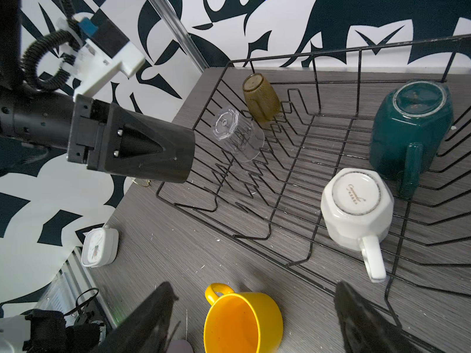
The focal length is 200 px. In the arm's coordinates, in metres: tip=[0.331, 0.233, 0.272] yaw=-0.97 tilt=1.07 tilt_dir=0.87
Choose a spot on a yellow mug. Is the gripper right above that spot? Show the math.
Yellow mug: pixel (245, 321)
Where the gripper would land: (328, 299)
Offset right in the picture ≈ -0.136 m
Offset up in the picture ≈ -0.027 m
Picture right, in the arm's axes = (cos(yaw), sin(yaw)) = (cos(-0.97), sin(-0.97)) = (0.565, -0.825)
Picture up, in the arm's axes = (-sin(yaw), cos(yaw)) = (0.825, 0.565)
Move = offset right * picture right + offset up * picture up = -0.136 * (0.565, -0.825) + (-0.027) * (0.825, 0.565) = (-0.099, 0.097) m
Goal = tip + move = (0.331, 0.233) + (-0.099, 0.097) = (0.232, 0.330) m
Length of the move = sqrt((-0.099)^2 + 0.097^2) = 0.139 m
Lined up (within 0.02 m)? 0.139 >= 0.02, so no
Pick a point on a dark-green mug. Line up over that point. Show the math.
Dark-green mug: pixel (415, 115)
Where the gripper would land: (328, 299)
Offset right in the picture ≈ 0.140 m
Offset up in the picture ≈ 0.158 m
Picture right, in the arm's axes = (cos(yaw), sin(yaw)) = (cos(-0.97), sin(-0.97)) = (0.565, -0.825)
Picture up, in the arm's axes = (-sin(yaw), cos(yaw)) = (0.825, 0.565)
Move = offset right * picture right + offset up * picture up = 0.140 * (0.565, -0.825) + 0.158 * (0.825, 0.565) = (0.209, -0.026) m
Goal = tip + move = (0.331, 0.233) + (0.209, -0.026) = (0.540, 0.207) m
Length of the move = sqrt(0.209^2 + (-0.026)^2) = 0.211 m
Lined up before moving (within 0.02 m)? 0.211 >= 0.02, so no
